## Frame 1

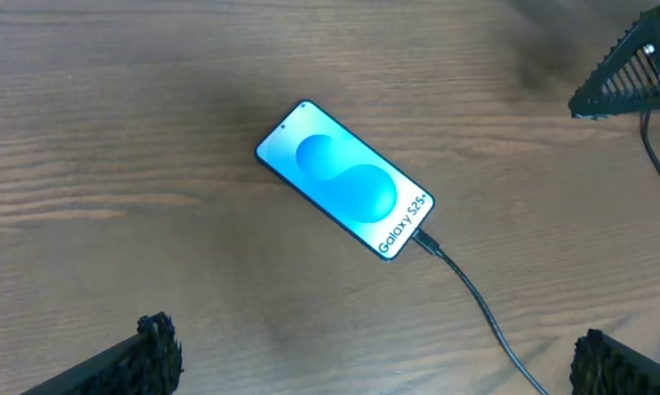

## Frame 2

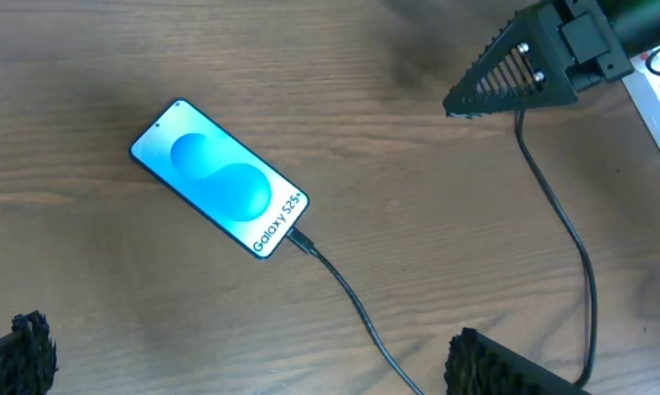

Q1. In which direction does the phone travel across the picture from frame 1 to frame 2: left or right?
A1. Left.

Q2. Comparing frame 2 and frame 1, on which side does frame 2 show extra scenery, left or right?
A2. Right.

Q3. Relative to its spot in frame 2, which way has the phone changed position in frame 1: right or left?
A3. Right.

